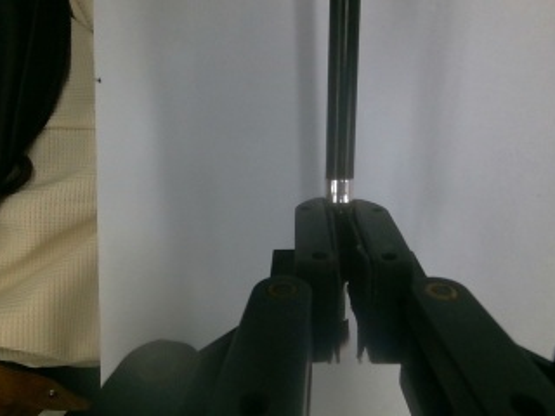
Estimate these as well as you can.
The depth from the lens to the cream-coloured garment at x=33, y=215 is 0.23 meters.
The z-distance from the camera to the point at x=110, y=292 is 0.17 meters.
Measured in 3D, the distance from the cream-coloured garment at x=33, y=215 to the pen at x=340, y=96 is 0.22 meters.
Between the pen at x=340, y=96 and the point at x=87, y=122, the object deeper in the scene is the point at x=87, y=122.
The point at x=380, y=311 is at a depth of 0.07 meters.
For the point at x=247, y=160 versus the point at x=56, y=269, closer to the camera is the point at x=247, y=160.
